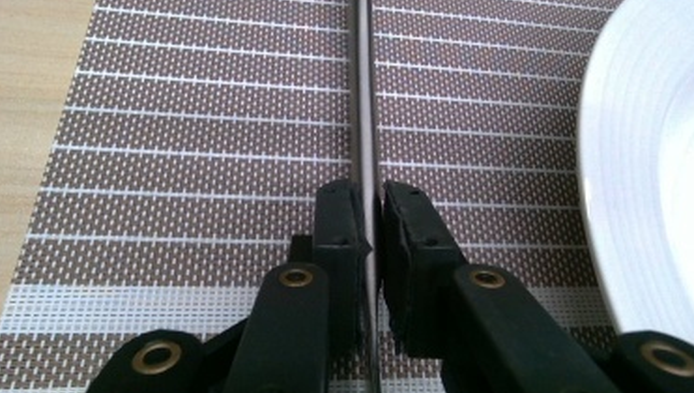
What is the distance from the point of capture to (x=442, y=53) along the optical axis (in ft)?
0.478

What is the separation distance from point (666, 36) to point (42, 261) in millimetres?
181

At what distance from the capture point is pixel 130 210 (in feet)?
0.347

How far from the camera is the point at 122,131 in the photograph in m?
0.114

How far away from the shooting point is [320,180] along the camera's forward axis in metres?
0.118

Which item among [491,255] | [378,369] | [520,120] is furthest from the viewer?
[520,120]

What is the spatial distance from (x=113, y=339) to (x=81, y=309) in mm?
11

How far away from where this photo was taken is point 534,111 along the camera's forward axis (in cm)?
14.2

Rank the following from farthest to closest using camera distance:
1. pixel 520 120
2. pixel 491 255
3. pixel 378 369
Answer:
pixel 520 120 > pixel 491 255 > pixel 378 369

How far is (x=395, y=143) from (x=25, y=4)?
0.410ft

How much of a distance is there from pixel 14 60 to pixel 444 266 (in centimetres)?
13.5

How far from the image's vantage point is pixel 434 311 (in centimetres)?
7.8

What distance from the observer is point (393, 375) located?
0.094m

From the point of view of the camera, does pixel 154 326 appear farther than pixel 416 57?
No

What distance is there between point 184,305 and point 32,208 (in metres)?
0.047

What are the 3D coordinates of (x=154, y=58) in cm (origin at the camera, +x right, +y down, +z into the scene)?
(-6.0, -4.3, 12.5)

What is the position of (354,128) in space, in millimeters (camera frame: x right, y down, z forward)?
(2, -18, 106)

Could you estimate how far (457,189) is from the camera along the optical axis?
0.125 m

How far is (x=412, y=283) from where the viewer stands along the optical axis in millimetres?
76

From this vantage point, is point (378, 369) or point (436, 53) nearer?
point (378, 369)

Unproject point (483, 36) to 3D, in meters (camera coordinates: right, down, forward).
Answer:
(0.051, -0.060, 0.152)

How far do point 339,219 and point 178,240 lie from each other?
48mm

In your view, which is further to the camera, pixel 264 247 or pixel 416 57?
pixel 416 57
